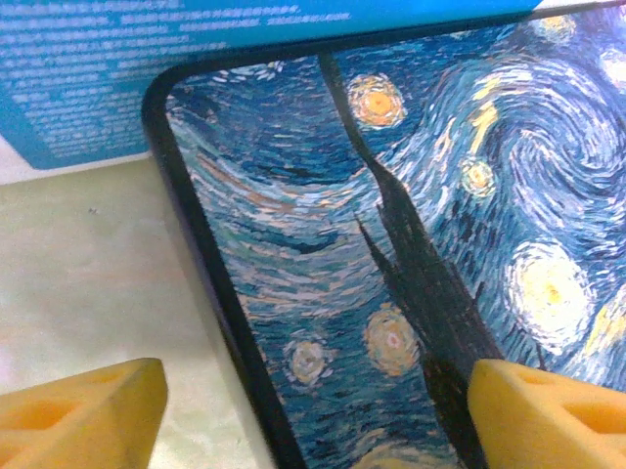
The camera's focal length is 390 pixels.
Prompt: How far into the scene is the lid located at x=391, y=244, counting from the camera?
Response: Roughly 3.8in.

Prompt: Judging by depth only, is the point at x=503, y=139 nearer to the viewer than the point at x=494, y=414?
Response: No.

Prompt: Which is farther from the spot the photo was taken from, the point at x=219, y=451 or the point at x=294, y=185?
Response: The point at x=219, y=451.

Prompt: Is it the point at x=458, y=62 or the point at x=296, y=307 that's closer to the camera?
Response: The point at x=296, y=307.

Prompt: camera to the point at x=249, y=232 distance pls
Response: Roughly 3.5in.

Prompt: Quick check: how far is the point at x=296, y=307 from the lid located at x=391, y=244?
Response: Roughly 1.2in.

